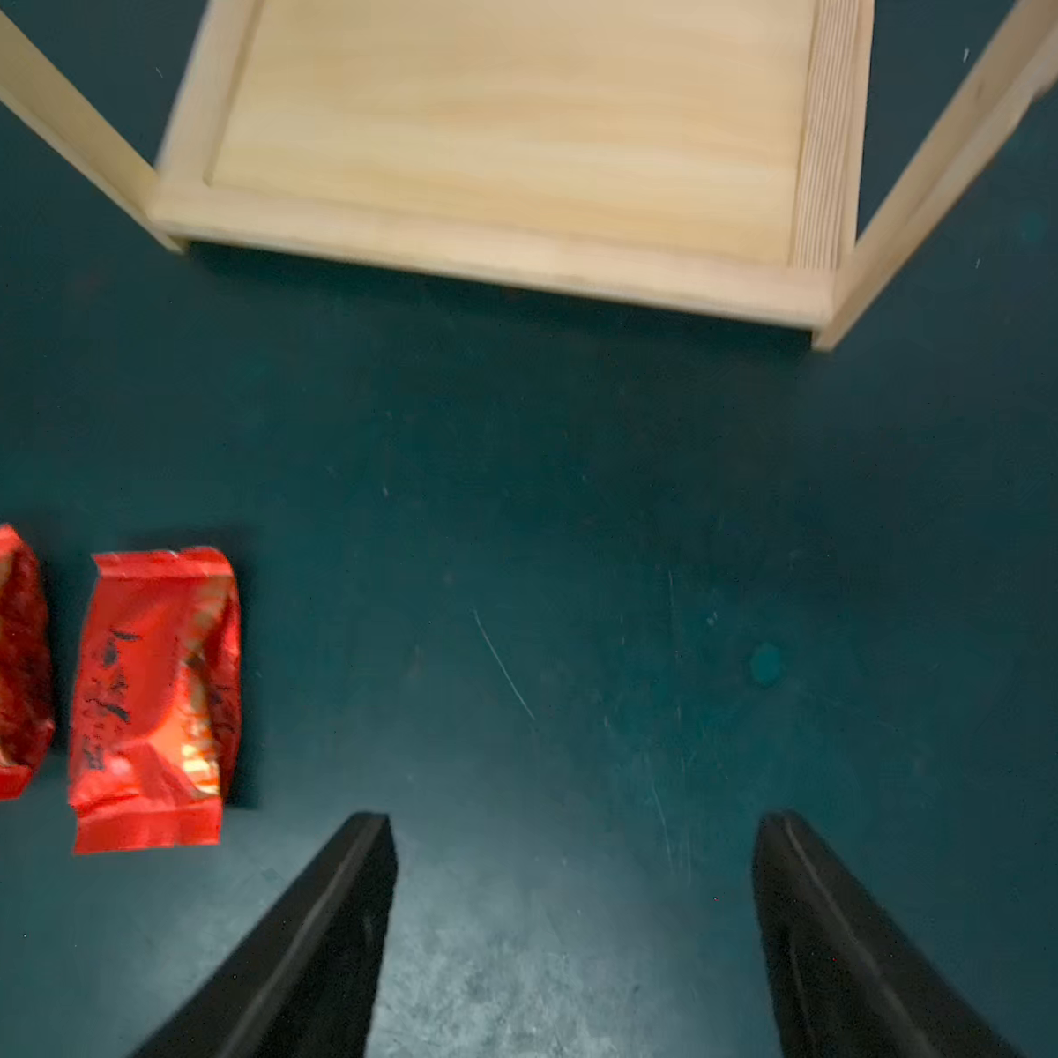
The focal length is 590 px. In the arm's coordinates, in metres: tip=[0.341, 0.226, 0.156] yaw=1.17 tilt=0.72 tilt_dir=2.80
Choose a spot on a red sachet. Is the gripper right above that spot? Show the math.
Red sachet: at (155, 718)
Where the gripper would land: (576, 750)
Error right in the picture ≈ -0.159 m
Error up in the picture ≈ 0.011 m
Picture right, in the arm's axes = (cos(yaw), sin(yaw)) = (cos(1.17), sin(1.17)) = (0.390, 0.921)
Picture up, in the arm's axes = (-sin(yaw), cos(yaw)) = (-0.921, 0.390)
Move = error right * picture right + error up * picture up = -0.159 * (0.390, 0.921) + 0.011 * (-0.921, 0.390) = (-0.072, -0.142) m
New position = tip + move = (0.341, 0.226) + (-0.072, -0.142) = (0.269, 0.084) m
Distance to move = sqrt((-0.072)^2 + (-0.142)^2) = 0.159 m
Lined up (within 0.02 m)? 0.159 >= 0.02, so no
